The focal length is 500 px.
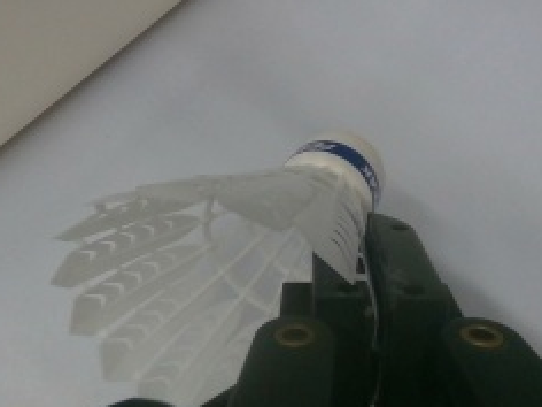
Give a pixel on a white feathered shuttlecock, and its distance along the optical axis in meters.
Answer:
(203, 265), 0.158 meters

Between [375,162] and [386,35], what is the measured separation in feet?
0.289

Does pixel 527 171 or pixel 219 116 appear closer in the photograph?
pixel 527 171

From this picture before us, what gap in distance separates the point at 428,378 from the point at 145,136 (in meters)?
0.153

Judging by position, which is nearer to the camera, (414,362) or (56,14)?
(414,362)

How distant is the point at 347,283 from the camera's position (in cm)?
8.5

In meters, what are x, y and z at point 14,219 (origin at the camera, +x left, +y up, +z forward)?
(0.092, -0.006, 0.188)

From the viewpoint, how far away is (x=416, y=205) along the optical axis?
0.176 m

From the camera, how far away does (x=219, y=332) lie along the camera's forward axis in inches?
5.96

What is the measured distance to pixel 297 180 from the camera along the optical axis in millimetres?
127

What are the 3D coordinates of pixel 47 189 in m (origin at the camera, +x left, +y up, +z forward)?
(0.082, 0.005, 0.192)

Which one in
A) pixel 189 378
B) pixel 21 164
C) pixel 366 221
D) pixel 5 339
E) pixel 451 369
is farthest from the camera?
pixel 21 164

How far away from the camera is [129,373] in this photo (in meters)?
0.155

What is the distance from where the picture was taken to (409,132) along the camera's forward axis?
0.189m

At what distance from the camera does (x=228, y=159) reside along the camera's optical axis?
19.1cm

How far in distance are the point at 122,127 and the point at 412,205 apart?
0.115 meters

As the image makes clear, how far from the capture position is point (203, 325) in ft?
0.500

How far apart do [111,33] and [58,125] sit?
41 millimetres
